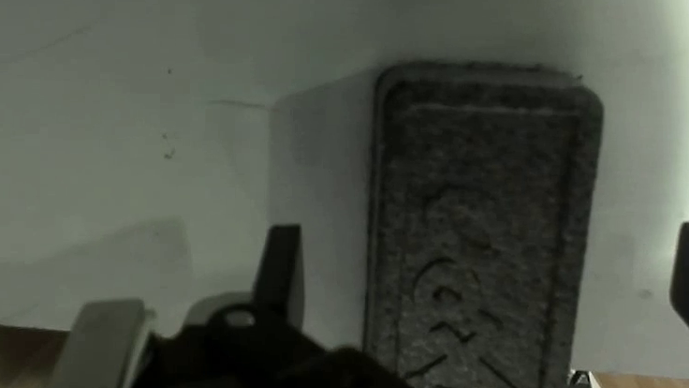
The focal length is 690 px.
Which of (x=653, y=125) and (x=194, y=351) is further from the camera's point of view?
(x=653, y=125)

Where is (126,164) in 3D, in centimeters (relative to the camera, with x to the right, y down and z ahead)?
(-5.9, -0.8, 19.0)

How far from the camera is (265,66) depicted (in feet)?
0.59

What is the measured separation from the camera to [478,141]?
0.14m

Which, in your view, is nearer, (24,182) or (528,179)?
(528,179)

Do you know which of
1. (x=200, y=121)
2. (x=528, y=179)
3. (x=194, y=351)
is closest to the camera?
(x=194, y=351)

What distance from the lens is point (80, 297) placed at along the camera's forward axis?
0.20 meters

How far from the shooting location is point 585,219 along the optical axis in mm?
146

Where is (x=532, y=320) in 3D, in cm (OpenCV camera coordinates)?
(4.2, 2.8, 15.2)

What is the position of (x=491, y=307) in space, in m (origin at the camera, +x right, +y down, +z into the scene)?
(0.033, 0.025, 0.152)

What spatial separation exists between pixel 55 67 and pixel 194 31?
3.9 cm

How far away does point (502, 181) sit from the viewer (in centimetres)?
14.6

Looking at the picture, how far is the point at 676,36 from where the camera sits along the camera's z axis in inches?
6.64

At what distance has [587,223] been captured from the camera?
14.6 centimetres

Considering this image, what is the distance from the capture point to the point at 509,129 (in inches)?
5.65

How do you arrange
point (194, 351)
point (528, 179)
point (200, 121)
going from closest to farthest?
point (194, 351) → point (528, 179) → point (200, 121)

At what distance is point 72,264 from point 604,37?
0.16 m

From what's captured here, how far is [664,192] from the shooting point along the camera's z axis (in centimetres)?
17.9

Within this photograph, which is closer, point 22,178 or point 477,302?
point 477,302

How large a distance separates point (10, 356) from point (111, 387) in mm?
677

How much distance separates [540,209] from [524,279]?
0.63 inches

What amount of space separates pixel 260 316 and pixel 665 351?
131 millimetres

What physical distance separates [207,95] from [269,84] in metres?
0.02
